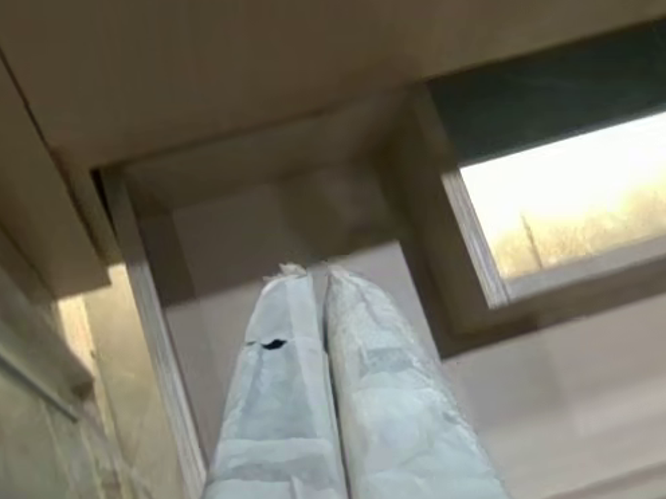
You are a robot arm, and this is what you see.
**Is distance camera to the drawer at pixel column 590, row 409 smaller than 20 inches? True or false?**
False

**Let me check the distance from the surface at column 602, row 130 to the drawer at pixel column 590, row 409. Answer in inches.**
The distance is about 11.3 inches.

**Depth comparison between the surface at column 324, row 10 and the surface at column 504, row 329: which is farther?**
The surface at column 504, row 329 is further.

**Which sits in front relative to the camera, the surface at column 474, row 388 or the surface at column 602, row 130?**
Pretty sure it's the surface at column 474, row 388.

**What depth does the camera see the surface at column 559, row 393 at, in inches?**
Roughly 31.0 inches.

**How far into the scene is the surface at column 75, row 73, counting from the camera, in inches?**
19.8 inches, roughly.

